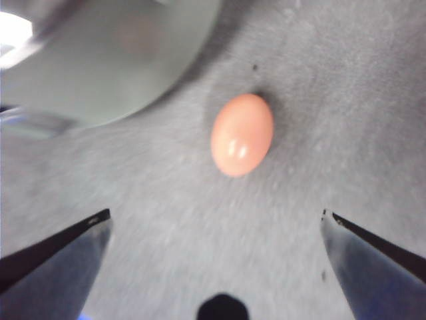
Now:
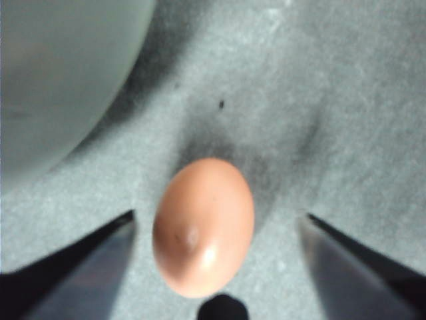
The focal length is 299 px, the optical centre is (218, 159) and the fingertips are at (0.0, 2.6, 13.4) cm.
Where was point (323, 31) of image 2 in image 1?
[319, 21]
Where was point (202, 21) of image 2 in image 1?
[244, 17]
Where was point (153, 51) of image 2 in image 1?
[214, 36]
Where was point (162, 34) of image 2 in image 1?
[220, 26]
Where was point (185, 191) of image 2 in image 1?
[231, 118]
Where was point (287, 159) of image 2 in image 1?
[296, 100]
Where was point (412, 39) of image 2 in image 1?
[375, 23]
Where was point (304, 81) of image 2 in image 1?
[307, 51]
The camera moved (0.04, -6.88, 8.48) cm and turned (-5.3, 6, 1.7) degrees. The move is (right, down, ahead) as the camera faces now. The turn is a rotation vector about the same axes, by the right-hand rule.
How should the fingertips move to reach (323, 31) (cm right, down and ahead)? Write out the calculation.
Match in image 1: (319, 21)
Lens distortion: small
With the camera's turn undone = (319, 21) rotated by (5.3, -6, -1.7) degrees = (285, -12)
Parallax in y = -12 - 31 = -43 px
Pixels from centre = -12 - 159 = -171 px
Depth = (focal length * move down - pixels from centre * move ahead) / parallax = (299 * (-6.88) - (-171) * 8.48) / (-43) = (-2057.12 - (-1450.08)) / (-43) = -607.04 / (-43) = 14.1 cm
Right of the camera = (x - centre x) * depth / focal length = (323 - 218) * 14.1 / 299 = 5.0 cm
Down from the camera = (y - centre y) * depth / focal length = (31 - 159) * 14.1 / 299 = -6.0 cm
From the fingertips = (right, down, depth) - fingertips = (5.0, -6.0, 14.1) - (0.0, 2.6, 13.4) = (5.0, -8.6, 0.7) cm
Between the fingers? no
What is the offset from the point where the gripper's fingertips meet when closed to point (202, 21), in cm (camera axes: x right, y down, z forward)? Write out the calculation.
Match in image 1: (244, 17)
Lens distortion: small
With the camera's turn undone = (244, 17) rotated by (5.3, -6, -1.7) degrees = (208, -18)
Parallax in y = -18 - 21 = -39 px
Pixels from centre = -18 - 159 = -177 px
Depth = (focal length * move down - pixels from centre * move ahead) / parallax = (299 * (-6.88) - (-177) * 8.48) / (-39) = (-2057.12 - (-1500.96)) / (-39) = -556.16 / (-39) = 14.3 cm
Right of the camera = (x - centre x) * depth / focal length = (202 - 218) * 14.3 / 299 = -0.8 cm
Down from the camera = (y - centre y) * depth / focal length = (21 - 159) * 14.3 / 299 = -6.6 cm
From the fingertips = (right, down, depth) - fingertips = (-0.8, -6.6, 14.3) - (0.0, 2.6, 13.4) = (-0.8, -9.2, 0.9) cm
Between the fingers? no
